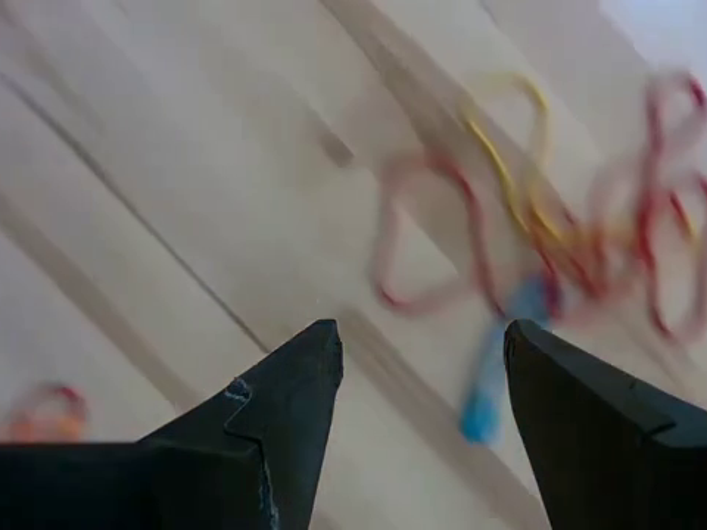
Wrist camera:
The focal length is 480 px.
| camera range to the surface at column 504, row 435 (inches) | 8.5 |
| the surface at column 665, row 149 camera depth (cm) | 21.4 |
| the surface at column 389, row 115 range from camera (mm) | 212 |
